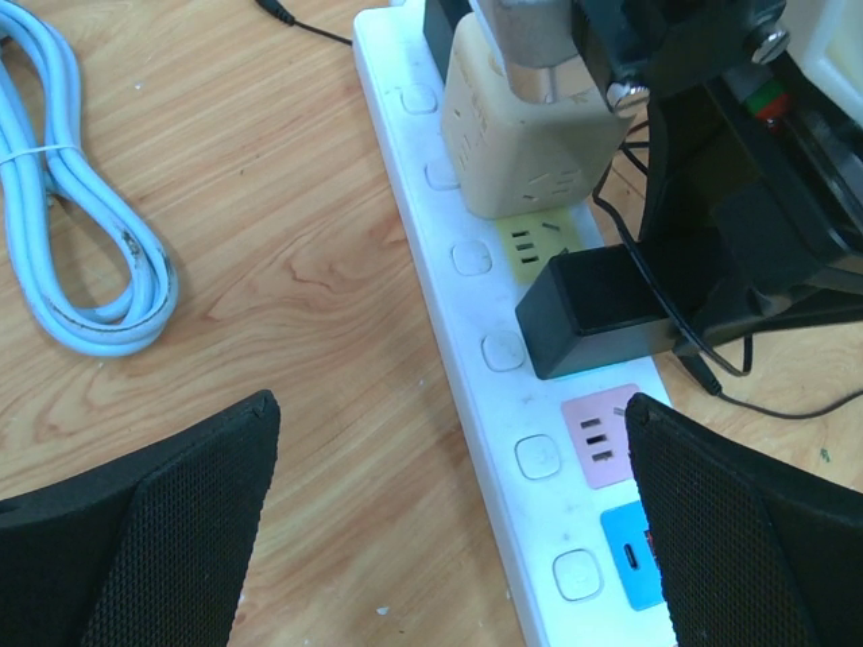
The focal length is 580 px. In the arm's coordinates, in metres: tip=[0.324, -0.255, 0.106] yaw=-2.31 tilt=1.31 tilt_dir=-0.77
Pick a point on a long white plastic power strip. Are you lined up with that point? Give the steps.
Long white plastic power strip: at (544, 502)
Spot straight below the gripper: (428, 473)
Error right in the picture ≈ 0.040 m
Error up in the picture ≈ -0.014 m
Picture right, in the arm's axes = (cos(yaw), sin(yaw)) = (cos(-2.31), sin(-2.31)) = (-0.674, -0.739)
Picture up, in the arm's axes = (-sin(yaw), cos(yaw)) = (0.739, -0.674)
Move = error right × picture right + error up × picture up = 0.040 × (-0.674, -0.739) + (-0.014) × (0.739, -0.674) = (-0.037, -0.020) m
Target = tip + move = (0.324, -0.255) + (-0.037, -0.020) = (0.287, -0.275) m
Length of the move = √((-0.037)² + (-0.020)²) = 0.042 m
Lined up (within 0.02 m)? 0.042 ≥ 0.02, so no
